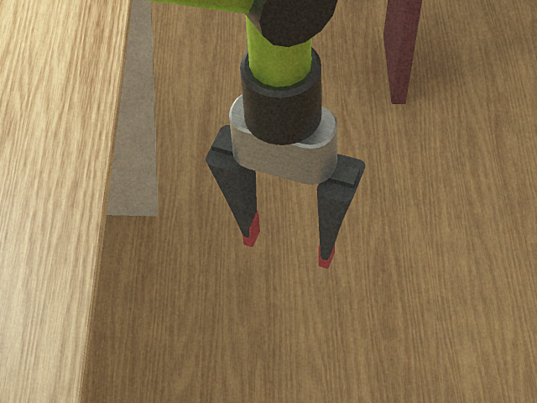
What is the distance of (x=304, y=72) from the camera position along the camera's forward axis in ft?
2.520

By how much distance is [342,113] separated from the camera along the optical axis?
2522mm

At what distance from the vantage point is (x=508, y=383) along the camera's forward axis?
2.050 meters

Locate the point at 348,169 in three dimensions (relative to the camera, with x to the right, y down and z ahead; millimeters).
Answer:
(56, -23, 852)

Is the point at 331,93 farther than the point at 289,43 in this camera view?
Yes

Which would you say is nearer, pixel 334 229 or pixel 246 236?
pixel 334 229

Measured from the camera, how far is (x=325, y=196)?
846mm

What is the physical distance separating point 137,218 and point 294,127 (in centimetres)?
151.7

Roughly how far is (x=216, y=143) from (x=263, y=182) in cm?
149.8

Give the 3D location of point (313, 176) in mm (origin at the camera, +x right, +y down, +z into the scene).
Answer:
(31, -17, 836)

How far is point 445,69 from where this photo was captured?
2640 millimetres

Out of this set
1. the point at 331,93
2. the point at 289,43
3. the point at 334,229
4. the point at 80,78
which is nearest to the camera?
the point at 289,43

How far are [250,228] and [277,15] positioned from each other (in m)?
0.269

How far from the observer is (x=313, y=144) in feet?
2.656

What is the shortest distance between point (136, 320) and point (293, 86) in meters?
1.395

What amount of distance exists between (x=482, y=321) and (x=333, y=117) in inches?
54.63

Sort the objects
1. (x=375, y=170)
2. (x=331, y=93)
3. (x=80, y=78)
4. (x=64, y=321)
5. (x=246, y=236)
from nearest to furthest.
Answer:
1. (x=246, y=236)
2. (x=64, y=321)
3. (x=80, y=78)
4. (x=375, y=170)
5. (x=331, y=93)

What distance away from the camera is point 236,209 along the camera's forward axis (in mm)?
912

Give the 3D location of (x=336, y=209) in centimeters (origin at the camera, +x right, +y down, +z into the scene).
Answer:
(4.8, 0.6, 85.6)

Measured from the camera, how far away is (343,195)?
2.776 ft

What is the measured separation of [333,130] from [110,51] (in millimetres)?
827

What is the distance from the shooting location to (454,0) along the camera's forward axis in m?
2.822
